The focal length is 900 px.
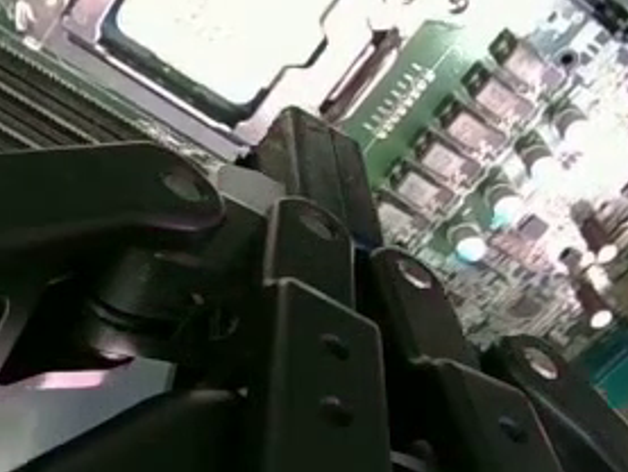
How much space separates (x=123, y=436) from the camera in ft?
0.264

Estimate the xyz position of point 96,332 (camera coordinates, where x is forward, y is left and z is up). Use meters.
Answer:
(0.110, 0.027, -0.012)

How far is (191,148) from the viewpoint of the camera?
236 millimetres

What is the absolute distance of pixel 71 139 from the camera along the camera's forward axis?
22.9 centimetres

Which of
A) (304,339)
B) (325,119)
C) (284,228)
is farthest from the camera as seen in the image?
(325,119)

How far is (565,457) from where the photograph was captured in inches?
4.48

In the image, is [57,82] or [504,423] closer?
[504,423]

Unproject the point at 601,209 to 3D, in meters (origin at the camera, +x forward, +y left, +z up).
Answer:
(0.252, -0.078, 0.007)

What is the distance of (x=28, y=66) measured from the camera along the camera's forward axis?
0.220 m

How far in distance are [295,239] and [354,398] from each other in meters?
0.033

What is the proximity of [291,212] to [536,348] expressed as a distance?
4.0cm

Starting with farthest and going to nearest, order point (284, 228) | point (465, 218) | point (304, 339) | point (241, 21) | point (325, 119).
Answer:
point (465, 218) > point (325, 119) > point (241, 21) > point (284, 228) > point (304, 339)

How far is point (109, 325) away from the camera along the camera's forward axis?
110 millimetres

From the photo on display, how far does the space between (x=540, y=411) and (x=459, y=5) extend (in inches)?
5.16

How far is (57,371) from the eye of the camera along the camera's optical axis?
0.107m

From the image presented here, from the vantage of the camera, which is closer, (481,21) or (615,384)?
(481,21)

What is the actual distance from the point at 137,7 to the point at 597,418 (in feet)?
0.462

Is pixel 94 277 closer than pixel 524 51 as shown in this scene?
Yes

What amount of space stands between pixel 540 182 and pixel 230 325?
151 millimetres

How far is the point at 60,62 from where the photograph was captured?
22.0cm

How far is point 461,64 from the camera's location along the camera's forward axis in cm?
22.8

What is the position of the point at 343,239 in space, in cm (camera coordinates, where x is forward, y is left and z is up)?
(12.6, -0.4, 0.0)
